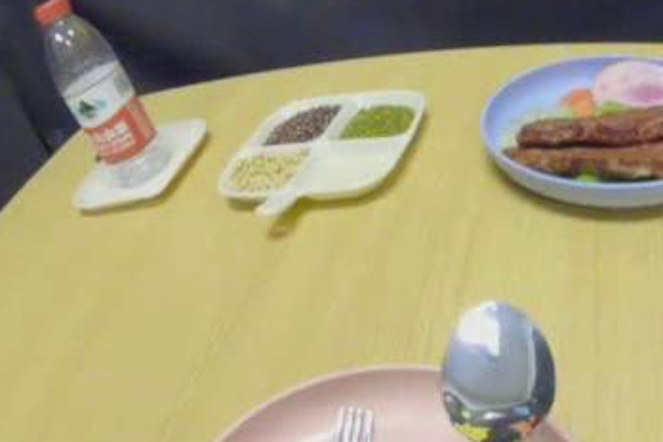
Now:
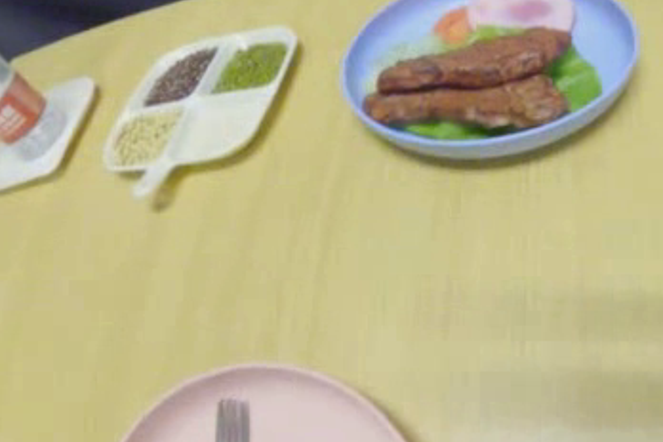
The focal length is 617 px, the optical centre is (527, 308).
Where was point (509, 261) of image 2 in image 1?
[651, 297]
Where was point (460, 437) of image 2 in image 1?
out of view
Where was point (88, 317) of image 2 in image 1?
[183, 326]
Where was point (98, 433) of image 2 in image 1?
[175, 440]
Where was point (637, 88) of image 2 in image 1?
out of view
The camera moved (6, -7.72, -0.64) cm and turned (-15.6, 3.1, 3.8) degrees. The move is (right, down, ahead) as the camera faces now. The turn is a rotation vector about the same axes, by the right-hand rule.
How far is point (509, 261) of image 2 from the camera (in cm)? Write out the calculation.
Match in image 1: (651, 297)
Lens distortion: too large to triangulate
Depth ≈ 35.0 cm
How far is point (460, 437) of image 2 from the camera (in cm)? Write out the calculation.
Match in image 1: out of view, so can't triangulate
Depth ≈ 31.0 cm
